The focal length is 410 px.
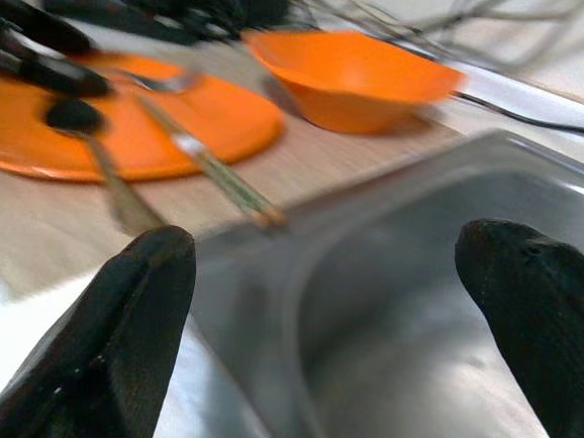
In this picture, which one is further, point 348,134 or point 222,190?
point 348,134

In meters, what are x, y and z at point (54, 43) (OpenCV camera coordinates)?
(-0.218, -0.161, 0.369)

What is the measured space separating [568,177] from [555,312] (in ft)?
1.210

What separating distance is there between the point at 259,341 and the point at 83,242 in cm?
10.6

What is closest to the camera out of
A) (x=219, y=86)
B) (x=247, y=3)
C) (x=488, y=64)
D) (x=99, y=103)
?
(x=99, y=103)

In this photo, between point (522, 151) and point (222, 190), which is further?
point (522, 151)

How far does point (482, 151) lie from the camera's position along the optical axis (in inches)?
15.15

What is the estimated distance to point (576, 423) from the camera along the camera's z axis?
0.066 meters

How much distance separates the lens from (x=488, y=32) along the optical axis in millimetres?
472

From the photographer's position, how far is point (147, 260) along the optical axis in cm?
7.6

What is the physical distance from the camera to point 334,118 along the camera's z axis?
33.9 cm

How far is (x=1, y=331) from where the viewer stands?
165 millimetres

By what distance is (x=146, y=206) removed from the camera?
238 millimetres

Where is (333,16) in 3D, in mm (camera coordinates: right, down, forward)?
(67, -321, 628)

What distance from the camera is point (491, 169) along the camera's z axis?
362 millimetres

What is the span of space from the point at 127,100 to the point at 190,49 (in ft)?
0.653

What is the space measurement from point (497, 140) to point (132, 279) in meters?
0.422

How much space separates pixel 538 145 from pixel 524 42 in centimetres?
13.5

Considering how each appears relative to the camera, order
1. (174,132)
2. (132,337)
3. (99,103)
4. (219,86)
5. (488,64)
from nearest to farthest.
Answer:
1. (132,337)
2. (174,132)
3. (99,103)
4. (219,86)
5. (488,64)

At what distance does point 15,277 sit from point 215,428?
11.8 cm

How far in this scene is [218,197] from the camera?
256 mm

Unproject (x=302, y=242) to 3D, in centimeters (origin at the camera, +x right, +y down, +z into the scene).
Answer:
(0.6, 1.4, 23.6)

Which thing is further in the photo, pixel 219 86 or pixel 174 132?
pixel 219 86
